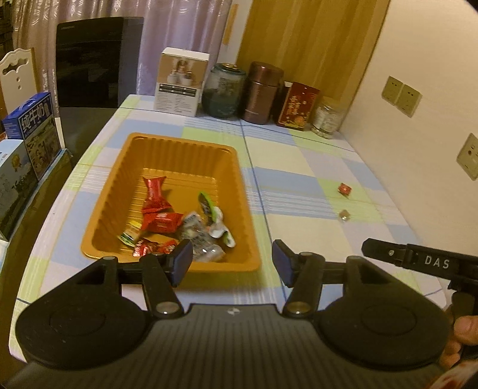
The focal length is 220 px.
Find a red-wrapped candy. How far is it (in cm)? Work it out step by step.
Position in the image: (165, 222)
Edges: (162, 212), (162, 233)
Apparent size = 233 - 212 = 21 px
Physical size ≈ 3.1 cm
Depth = focal length * physical size / apparent size = 220 * 3.1 / 21 = 32.5 cm
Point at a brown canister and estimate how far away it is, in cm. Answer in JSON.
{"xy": [264, 77], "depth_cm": 62.1}
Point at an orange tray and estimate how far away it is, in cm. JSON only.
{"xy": [193, 166], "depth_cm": 44.2}
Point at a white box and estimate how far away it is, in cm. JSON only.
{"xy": [181, 70], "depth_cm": 54.4}
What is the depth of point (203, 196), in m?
0.361
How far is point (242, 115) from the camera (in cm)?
71.3
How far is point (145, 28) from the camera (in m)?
1.131
